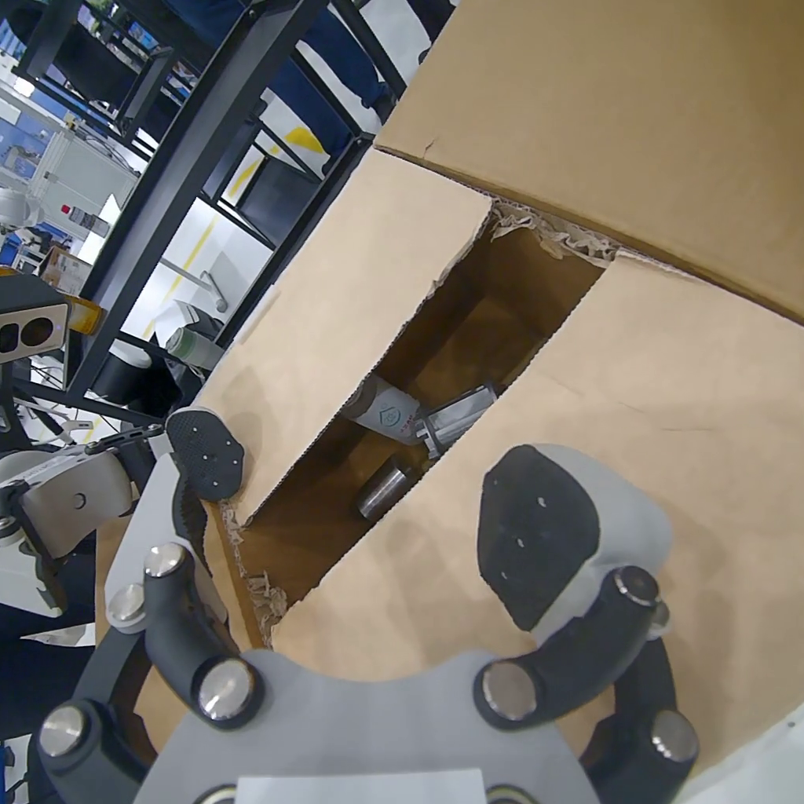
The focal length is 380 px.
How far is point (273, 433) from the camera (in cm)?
22.5
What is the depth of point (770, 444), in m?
0.082
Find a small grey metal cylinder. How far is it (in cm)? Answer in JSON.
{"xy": [383, 491], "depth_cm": 31.4}
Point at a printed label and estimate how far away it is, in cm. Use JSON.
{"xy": [385, 413], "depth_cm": 26.2}
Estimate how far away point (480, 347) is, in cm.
33.1
